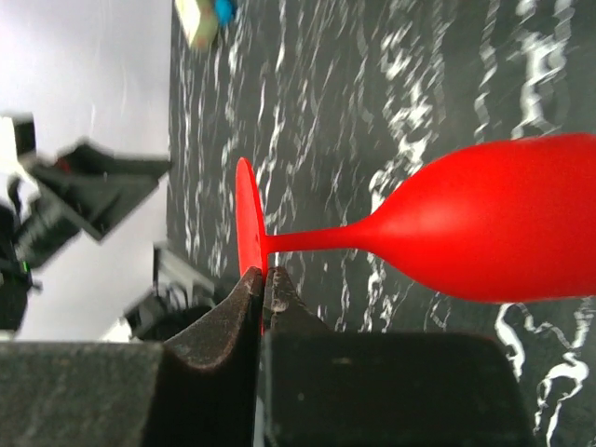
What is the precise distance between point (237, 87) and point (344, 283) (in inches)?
13.63

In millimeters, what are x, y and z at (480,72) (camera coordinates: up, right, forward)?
(120, 145, 325)

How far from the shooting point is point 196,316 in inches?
25.41

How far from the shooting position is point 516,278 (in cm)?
16.6

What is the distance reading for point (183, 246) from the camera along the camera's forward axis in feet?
2.65

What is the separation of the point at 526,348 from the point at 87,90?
810mm

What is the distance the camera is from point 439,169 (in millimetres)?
181

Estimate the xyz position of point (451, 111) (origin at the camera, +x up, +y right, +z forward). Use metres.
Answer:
(0.095, 0.130, 0.347)

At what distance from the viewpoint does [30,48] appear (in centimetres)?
69.0

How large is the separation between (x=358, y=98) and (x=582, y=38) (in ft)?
0.65

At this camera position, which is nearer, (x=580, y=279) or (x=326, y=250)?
(x=580, y=279)

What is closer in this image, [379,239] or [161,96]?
[379,239]

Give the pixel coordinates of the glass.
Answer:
(523,219)

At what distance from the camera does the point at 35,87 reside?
0.71m

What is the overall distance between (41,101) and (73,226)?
415mm

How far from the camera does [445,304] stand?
360mm

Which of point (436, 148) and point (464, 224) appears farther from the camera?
point (436, 148)

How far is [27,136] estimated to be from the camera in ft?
1.40
